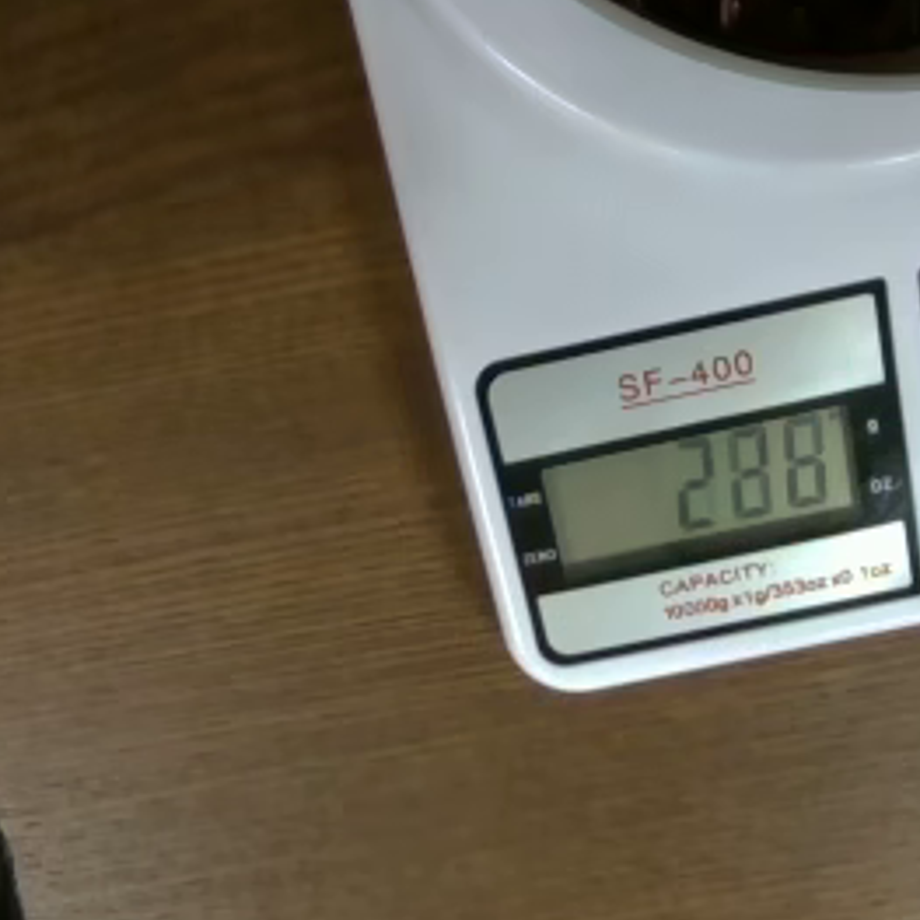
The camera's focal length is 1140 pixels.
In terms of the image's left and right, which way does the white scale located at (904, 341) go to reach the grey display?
left
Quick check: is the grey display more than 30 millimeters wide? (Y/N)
N
